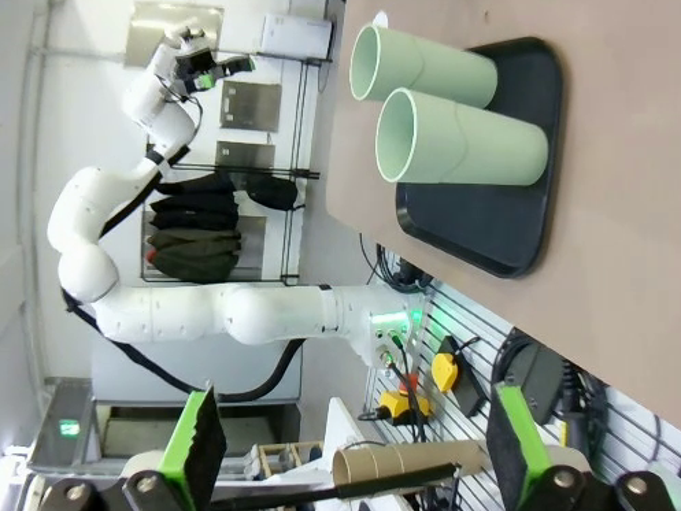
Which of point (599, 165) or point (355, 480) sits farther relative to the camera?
point (355, 480)

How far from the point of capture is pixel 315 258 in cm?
415.6

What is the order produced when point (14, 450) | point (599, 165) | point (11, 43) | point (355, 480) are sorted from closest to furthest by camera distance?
point (599, 165)
point (355, 480)
point (11, 43)
point (14, 450)

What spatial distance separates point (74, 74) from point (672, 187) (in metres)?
4.637

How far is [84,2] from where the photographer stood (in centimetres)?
367.5

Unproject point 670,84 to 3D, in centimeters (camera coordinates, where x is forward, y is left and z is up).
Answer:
(32.2, -26.5, 13.8)

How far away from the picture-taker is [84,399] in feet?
14.680

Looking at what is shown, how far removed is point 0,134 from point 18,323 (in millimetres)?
1681

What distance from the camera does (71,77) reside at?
12.515 feet

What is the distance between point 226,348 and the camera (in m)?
4.273

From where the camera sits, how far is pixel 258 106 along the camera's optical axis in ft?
13.856

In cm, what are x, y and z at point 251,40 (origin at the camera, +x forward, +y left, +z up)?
(408.2, 78.6, 190.2)

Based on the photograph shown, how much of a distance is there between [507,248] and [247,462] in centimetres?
358.4

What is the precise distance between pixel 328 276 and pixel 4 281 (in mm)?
2671

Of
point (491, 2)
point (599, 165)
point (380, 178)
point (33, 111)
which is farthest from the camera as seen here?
point (33, 111)

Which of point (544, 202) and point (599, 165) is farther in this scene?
point (544, 202)

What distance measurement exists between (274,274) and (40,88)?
2.814 m

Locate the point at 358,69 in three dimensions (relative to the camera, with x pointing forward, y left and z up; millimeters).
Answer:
(561, -21, 220)

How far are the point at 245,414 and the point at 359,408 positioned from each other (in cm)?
218.5

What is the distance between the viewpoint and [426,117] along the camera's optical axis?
0.412m

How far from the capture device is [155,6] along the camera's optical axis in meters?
3.832

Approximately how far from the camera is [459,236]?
0.627 meters

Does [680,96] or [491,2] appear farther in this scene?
[491,2]
